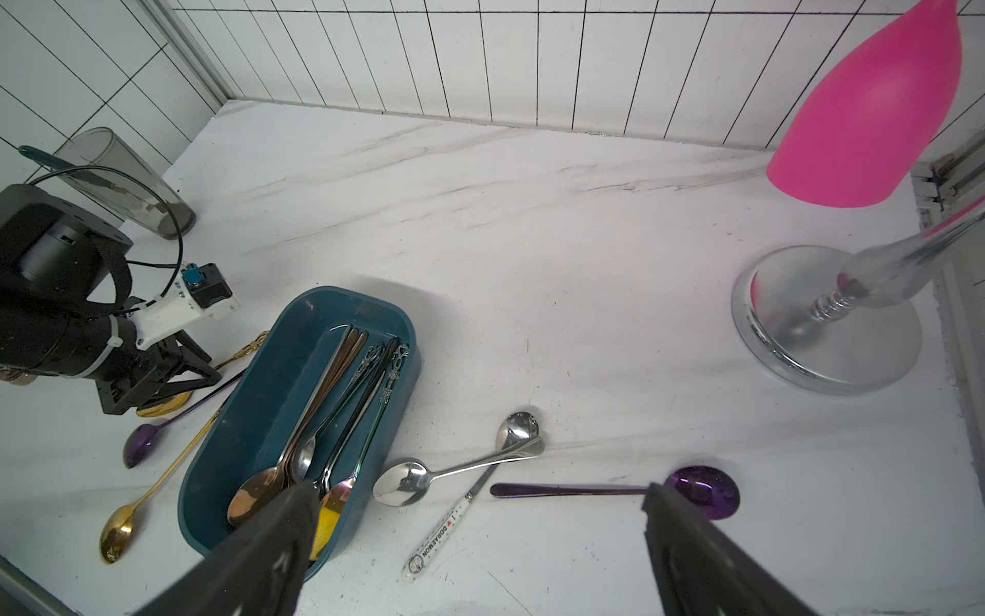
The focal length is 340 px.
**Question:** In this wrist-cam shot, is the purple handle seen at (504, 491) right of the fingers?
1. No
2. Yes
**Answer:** 2

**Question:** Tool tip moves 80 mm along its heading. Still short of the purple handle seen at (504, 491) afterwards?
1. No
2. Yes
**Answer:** 2

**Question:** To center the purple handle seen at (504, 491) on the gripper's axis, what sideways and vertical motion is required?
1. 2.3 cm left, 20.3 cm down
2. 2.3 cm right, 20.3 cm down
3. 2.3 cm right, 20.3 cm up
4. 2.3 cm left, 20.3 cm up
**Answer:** 2

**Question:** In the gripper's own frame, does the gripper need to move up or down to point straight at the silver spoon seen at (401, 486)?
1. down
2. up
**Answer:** 1

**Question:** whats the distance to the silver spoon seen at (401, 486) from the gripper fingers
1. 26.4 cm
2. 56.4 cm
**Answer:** 1

